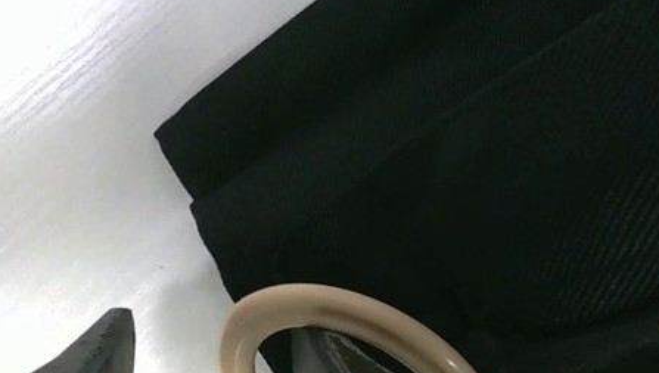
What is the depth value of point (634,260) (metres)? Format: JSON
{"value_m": 0.161}
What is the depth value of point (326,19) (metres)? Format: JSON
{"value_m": 0.169}
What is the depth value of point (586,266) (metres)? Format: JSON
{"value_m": 0.162}
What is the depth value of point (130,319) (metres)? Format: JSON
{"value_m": 0.128}
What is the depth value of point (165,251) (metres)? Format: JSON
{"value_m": 0.169}
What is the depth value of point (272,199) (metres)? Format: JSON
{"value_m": 0.163}
